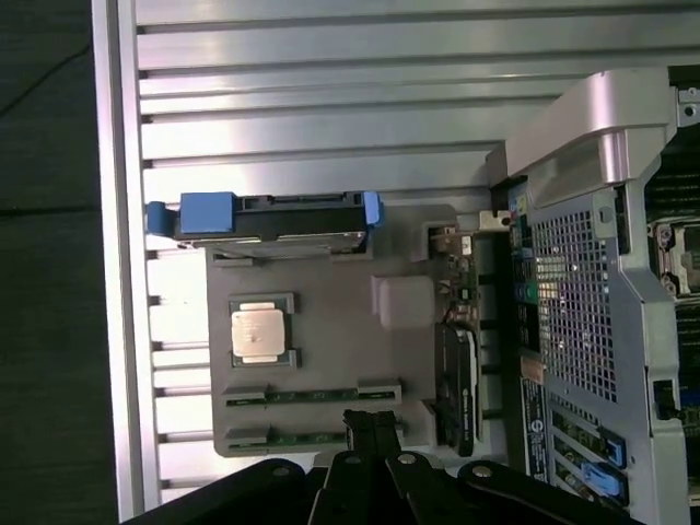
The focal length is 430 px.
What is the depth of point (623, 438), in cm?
23.3
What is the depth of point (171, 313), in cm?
37.1
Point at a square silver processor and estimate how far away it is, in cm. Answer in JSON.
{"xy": [258, 322], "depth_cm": 35.2}
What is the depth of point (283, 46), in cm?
38.1
